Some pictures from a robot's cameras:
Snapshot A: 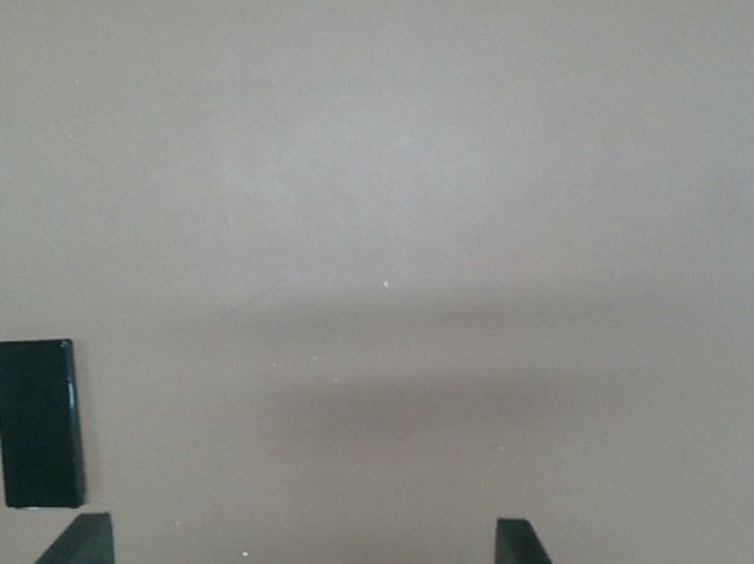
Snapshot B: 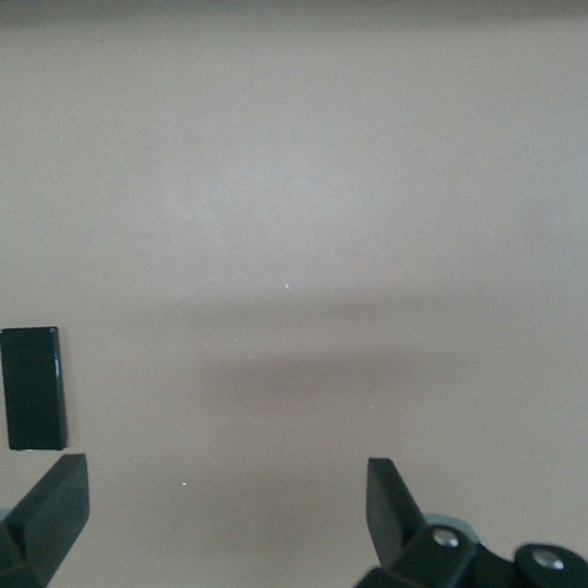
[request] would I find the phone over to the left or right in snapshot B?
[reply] left
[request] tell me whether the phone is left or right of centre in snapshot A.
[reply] left
